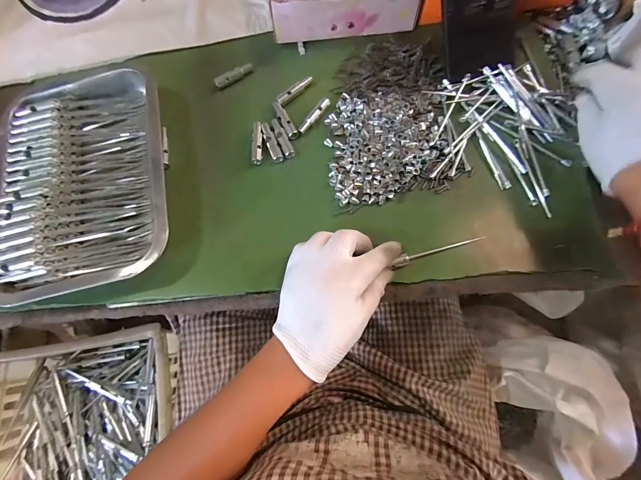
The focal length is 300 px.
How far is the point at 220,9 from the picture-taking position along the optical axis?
1.361 feet

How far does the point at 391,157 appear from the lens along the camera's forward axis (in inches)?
13.01

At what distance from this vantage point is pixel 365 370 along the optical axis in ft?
1.373

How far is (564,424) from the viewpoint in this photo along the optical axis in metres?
0.513

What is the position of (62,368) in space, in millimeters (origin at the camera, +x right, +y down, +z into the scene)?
(-542, 270, 639)

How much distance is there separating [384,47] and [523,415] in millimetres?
821

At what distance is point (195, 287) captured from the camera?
32.9 cm

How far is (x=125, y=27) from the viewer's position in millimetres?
422

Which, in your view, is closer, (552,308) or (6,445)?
(552,308)

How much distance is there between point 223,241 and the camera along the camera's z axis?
337 millimetres

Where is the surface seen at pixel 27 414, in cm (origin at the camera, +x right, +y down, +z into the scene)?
(-59.2, 35.3, 61.6)

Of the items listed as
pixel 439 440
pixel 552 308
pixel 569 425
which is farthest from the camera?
pixel 569 425

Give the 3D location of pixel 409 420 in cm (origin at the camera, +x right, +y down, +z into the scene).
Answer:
(10.2, 20.7, 34.9)

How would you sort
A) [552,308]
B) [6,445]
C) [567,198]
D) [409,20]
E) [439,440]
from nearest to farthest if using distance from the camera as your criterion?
[567,198] < [439,440] < [409,20] < [552,308] < [6,445]

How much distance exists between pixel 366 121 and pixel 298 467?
0.330 meters

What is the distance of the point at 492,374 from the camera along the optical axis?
524mm

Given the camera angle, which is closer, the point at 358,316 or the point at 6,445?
the point at 358,316

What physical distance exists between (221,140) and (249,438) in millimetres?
300

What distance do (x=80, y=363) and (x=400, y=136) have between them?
0.753 metres

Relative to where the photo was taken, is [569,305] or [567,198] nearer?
[567,198]

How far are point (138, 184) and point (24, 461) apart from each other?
65.2 cm

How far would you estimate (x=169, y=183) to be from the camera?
1.080 ft

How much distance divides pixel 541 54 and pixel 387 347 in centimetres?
40.5
